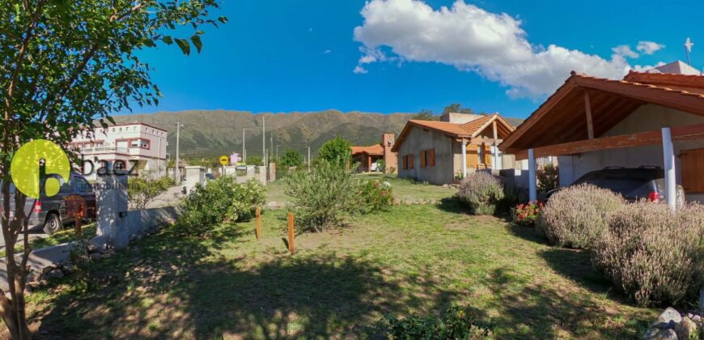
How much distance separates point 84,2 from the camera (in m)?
3.03

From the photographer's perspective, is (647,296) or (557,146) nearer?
(647,296)

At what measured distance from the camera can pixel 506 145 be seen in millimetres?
11141

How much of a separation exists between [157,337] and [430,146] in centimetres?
2045

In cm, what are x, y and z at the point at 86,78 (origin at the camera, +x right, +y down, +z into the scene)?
(-226, -78, 304)

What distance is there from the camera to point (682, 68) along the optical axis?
10.8 metres

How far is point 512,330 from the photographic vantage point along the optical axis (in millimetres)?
3525

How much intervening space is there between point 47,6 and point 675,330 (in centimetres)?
559

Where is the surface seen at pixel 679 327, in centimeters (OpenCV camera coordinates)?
(283, 136, 308)

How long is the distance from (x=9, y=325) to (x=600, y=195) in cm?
884

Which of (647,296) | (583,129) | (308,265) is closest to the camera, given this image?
(647,296)

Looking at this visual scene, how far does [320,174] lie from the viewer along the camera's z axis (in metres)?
8.48

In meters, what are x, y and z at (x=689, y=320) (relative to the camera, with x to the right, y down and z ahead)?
(2.93, 1.31, 3.09)

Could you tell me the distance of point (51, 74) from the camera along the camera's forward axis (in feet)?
9.94

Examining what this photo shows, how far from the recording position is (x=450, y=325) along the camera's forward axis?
2570mm

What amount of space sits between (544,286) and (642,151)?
8.48m

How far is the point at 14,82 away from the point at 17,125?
0.40 meters

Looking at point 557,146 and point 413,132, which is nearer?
point 557,146

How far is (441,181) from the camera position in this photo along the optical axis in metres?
21.0

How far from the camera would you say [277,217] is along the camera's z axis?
35.0ft

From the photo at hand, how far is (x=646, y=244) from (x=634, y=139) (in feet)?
14.0

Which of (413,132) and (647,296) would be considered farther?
(413,132)

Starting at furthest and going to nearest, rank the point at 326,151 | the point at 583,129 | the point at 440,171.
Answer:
the point at 326,151 → the point at 440,171 → the point at 583,129
